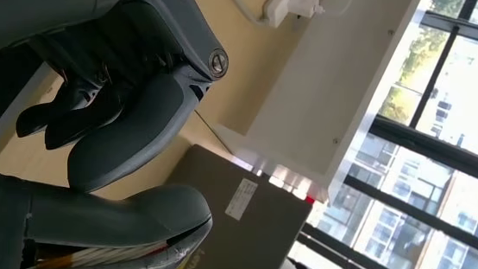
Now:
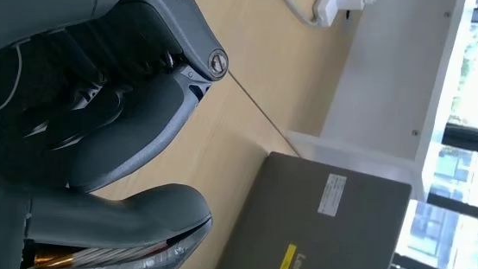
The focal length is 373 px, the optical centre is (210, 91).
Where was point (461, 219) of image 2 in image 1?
[373, 199]
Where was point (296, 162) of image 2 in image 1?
[215, 159]
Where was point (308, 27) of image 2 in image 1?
[254, 25]
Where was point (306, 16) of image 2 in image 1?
[254, 15]
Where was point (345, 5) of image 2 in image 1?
[295, 10]
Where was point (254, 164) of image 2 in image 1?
[176, 155]
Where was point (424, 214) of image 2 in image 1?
[344, 188]
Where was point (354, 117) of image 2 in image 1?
[284, 116]
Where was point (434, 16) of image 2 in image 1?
[378, 32]
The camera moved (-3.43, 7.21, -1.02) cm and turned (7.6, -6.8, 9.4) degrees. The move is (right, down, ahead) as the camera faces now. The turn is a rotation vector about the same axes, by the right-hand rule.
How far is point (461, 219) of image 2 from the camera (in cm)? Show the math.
Same point in image 1: (373, 199)
Lens distortion: small
Without the rotation = (373, 199) rotated by (-7.6, 6.8, -9.4) degrees = (460, 228)
Shift in y = 228 - 219 = 9 px, too small to triangulate
Estimated depth ≈ 257.6 cm
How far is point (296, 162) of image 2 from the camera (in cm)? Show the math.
Same point in image 1: (215, 159)
Lens distortion: small
Without the rotation = (215, 159) rotated by (-7.6, 6.8, -9.4) degrees = (276, 207)
Shift in y = 207 - 162 = 45 px
Pixels from centre = 207 - 91 = 116 px
Depth = (focal length × move down - pixels from centre × move ahead) / shift = (373 × 7.21 - 116 × (-1.02)) / 45 = (2689.33 - (-118.32)) / 45 = 2807.65 / 45 = 62.4 cm
